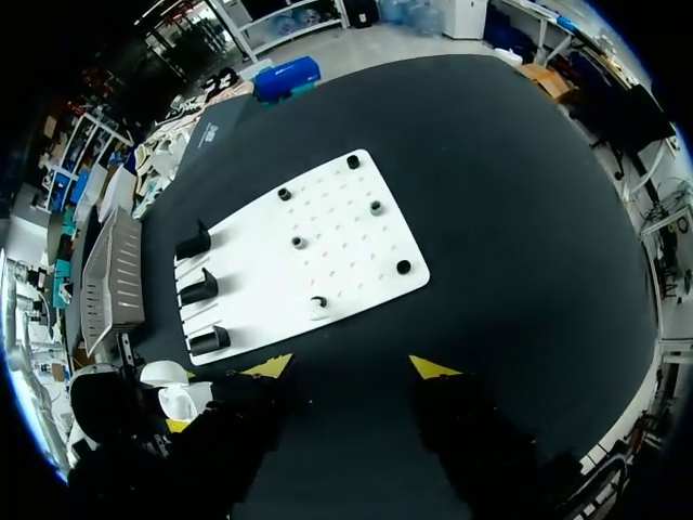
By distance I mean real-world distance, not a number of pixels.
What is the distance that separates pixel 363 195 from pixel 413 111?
14.9 centimetres

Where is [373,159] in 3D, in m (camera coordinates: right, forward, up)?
(0.024, 0.229, 0.123)

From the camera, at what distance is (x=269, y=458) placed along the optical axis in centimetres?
19.6

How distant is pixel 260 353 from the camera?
21.8 centimetres

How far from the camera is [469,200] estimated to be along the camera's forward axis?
0.200 meters

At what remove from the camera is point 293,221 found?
0.739 ft

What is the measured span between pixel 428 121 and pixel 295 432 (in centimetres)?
39.1

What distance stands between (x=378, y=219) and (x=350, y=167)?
66 mm

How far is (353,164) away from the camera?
0.704 feet

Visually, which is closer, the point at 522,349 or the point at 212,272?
the point at 522,349

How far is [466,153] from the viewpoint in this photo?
20.9cm

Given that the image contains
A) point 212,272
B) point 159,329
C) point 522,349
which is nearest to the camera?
point 522,349

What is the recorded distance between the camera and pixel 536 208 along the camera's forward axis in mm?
182

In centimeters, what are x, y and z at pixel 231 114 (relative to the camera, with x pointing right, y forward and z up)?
(-36.7, 50.2, 48.3)

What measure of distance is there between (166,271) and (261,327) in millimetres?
218

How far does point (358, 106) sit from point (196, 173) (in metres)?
0.283

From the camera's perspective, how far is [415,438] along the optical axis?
173mm

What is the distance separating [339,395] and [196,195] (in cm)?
34.4

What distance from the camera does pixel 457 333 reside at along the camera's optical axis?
7.24 inches

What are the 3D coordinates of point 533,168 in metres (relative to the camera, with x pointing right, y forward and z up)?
(0.219, 0.189, 0.125)

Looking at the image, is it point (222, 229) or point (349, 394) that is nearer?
point (349, 394)

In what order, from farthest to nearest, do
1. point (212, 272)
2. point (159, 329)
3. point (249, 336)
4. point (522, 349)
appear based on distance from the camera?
1. point (159, 329)
2. point (212, 272)
3. point (249, 336)
4. point (522, 349)
